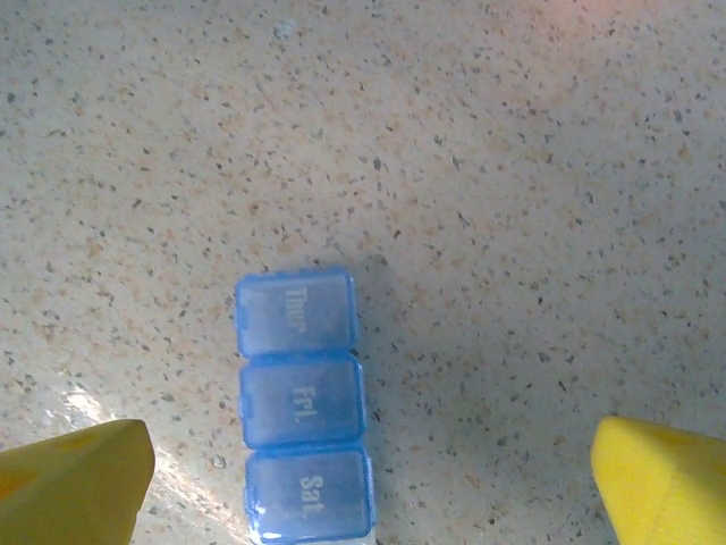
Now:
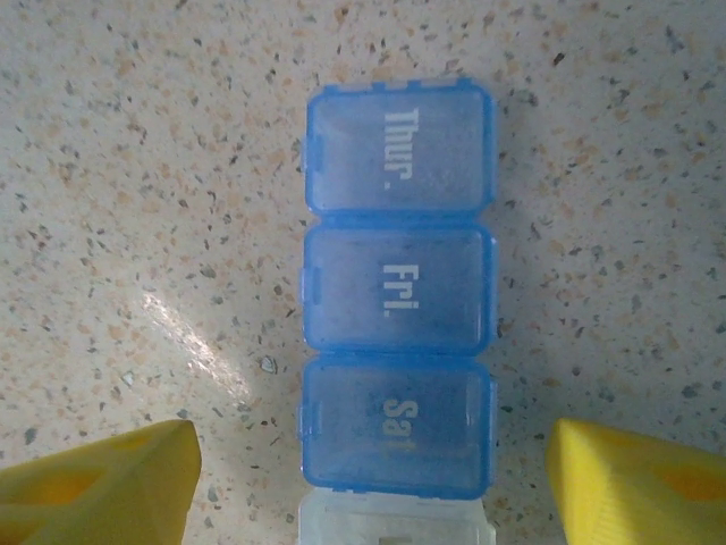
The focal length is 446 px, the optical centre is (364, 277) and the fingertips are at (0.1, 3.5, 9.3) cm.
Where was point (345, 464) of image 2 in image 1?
[279, 528]
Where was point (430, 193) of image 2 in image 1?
[318, 338]
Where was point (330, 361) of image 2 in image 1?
[263, 456]
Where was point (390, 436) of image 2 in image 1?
[306, 502]
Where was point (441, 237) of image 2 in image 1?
[327, 367]
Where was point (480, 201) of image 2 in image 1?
[349, 341]
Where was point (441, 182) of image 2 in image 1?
[324, 331]
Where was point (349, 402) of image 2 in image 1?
[278, 482]
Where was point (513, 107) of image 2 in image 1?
[372, 266]
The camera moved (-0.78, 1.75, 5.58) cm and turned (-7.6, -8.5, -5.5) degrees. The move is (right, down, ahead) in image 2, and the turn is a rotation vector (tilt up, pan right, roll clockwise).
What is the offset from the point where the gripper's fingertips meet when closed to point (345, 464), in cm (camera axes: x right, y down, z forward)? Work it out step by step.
Match in image 1: (279, 528)
Lens distortion: small, but the parallax is too slight for a reliable depth
Depth by eye ≈ 9.6 cm
Right of the camera = (x − centre x) × depth / focal length = (345 − 364) × 9.6 / 446 = -0.4 cm
Down from the camera = (y − centre y) × depth / focal length = (464 − 277) × 9.6 / 446 = 4.0 cm
From the fingertips = (right, down, depth) − fingertips = (-0.4, 4.0, 9.6) − (0.1, 3.5, 9.3) = (-0.5, 0.5, 0.3) cm
Between the fingers? yes
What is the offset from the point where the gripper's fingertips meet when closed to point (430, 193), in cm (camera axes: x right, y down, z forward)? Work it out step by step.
Match in image 1: (318, 338)
Lens distortion: small
With the camera's turn undone = (318, 338) rotated by (7.6, 8.5, 5.5) degrees = (382, 277)
Disparity in y = 277 − 193 = 84 px
Pixels from centre = 277 − 277 = 0 px
Depth = (focal length × move down − pixels from centre × move ahead) / disparity = (446 × 1.75 − 0 × 5.58) / 84 = (780.5 − 0) / 84 = 780.5 / 84 = 9.3 cm
Right of the camera = (x − centre x) × depth / focal length = (430 − 364) × 9.3 / 446 = 1.4 cm
Down from the camera = (y − centre y) × depth / focal length = (193 − 277) × 9.3 / 446 = -1.8 cm
From the fingertips = (right, down, depth) − fingertips = (1.4, -1.8, 9.3) − (0.1, 3.5, 9.3) = (1.3, -5.3, 0.0) cm
Between the fingers? no
